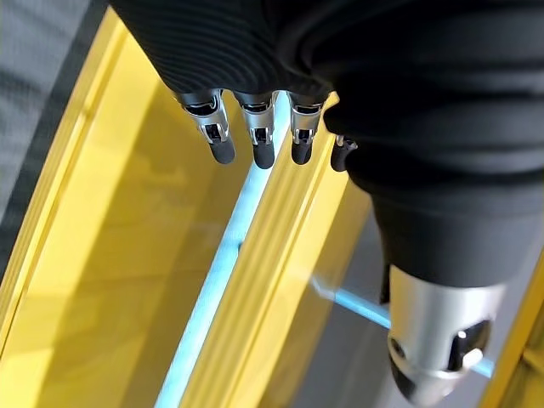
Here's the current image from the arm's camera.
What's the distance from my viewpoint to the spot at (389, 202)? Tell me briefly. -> Roughly 6.2 cm from the viewpoint.
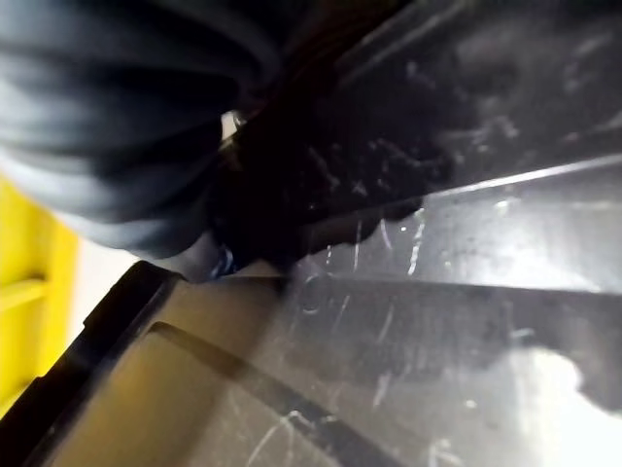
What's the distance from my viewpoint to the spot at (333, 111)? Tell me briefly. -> Roughly 7.8 cm from the viewpoint.
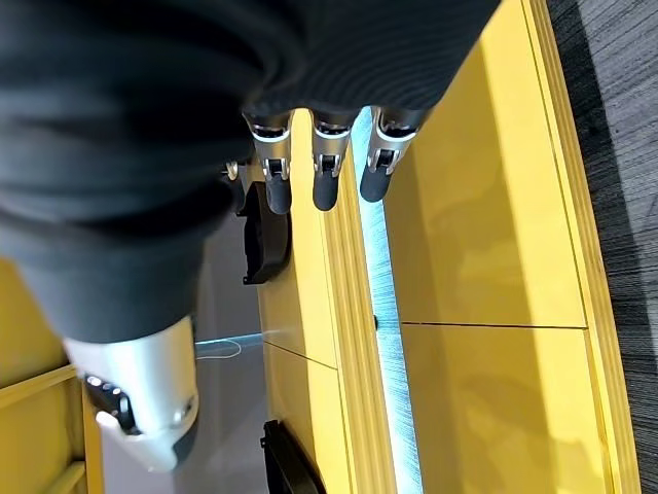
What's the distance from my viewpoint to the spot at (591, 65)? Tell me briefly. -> Roughly 50.9 cm from the viewpoint.
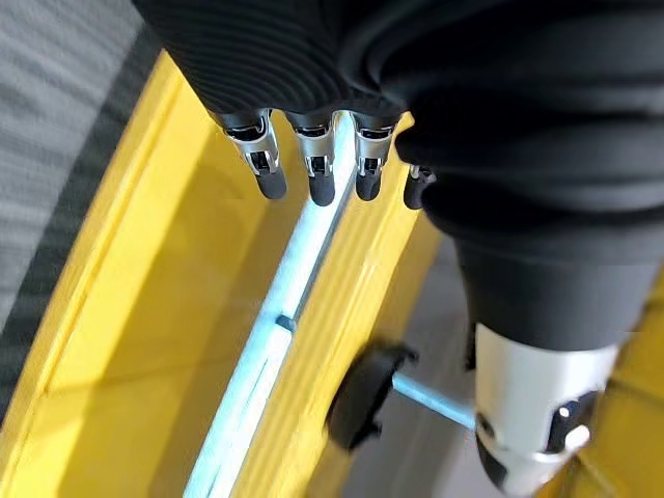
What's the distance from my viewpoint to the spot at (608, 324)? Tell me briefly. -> Roughly 6.0 cm from the viewpoint.
